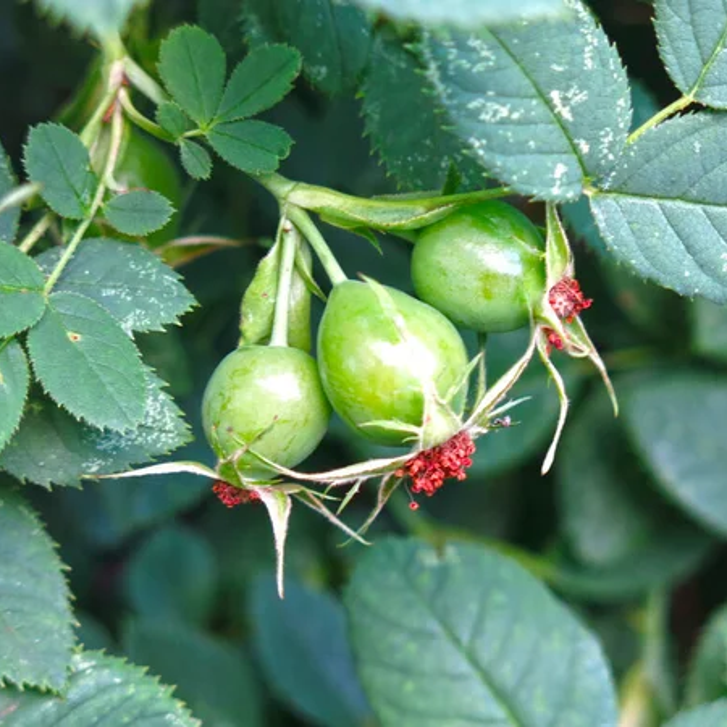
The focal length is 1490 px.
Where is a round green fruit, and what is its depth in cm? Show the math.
Location: (386, 359)
Endpoints: (333, 289), (451, 433)
Size in the image = √((451 - 333)² + (433 - 289)²) = 186 px
Actual size ≈ 1.7 cm
Distance from the camera = focal length × actual size / size in the image = 1490 × 1.7 / 186 = 13.6 cm
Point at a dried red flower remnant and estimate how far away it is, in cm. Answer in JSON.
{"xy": [440, 464], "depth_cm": 14.5}
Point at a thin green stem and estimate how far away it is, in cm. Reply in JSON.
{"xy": [317, 244], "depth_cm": 14.8}
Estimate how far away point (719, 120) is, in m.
0.15
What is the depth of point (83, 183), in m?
0.15
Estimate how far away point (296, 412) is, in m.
0.14
